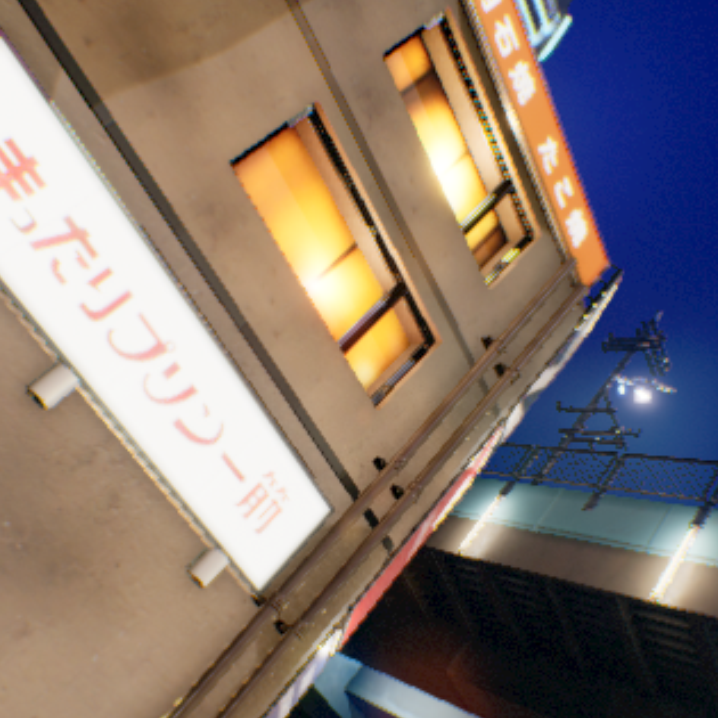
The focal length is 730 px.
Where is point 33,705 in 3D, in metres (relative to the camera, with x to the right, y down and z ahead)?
(-3.36, 3.58, 7.16)

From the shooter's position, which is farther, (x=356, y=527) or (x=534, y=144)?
(x=534, y=144)

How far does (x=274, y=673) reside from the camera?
9023mm

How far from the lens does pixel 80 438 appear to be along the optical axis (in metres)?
7.62

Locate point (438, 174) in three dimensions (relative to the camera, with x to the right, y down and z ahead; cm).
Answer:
(127, -282, 1194)

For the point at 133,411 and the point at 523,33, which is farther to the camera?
the point at 523,33

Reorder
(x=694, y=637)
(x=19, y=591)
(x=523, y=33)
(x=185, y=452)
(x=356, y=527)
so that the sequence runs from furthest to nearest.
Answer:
(x=694, y=637) → (x=523, y=33) → (x=356, y=527) → (x=185, y=452) → (x=19, y=591)

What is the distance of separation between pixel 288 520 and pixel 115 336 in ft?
10.0

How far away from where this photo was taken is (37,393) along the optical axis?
700 centimetres

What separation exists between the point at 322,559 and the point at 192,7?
21.5 feet

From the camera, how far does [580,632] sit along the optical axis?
53.7 feet

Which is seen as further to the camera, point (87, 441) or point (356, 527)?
point (356, 527)

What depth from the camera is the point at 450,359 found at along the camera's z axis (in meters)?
11.2

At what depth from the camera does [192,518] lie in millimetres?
8145

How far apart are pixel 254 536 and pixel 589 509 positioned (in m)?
10.1

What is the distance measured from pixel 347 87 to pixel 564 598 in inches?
466

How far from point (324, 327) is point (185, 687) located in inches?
188

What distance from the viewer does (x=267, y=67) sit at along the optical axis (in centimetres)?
927

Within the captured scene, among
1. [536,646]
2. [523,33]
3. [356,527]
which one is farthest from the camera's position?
[536,646]

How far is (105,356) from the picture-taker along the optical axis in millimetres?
7602

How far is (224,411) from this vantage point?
8446mm

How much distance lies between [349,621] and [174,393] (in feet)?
17.1

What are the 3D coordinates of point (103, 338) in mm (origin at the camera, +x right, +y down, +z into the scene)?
(-2608, -165, 7599)
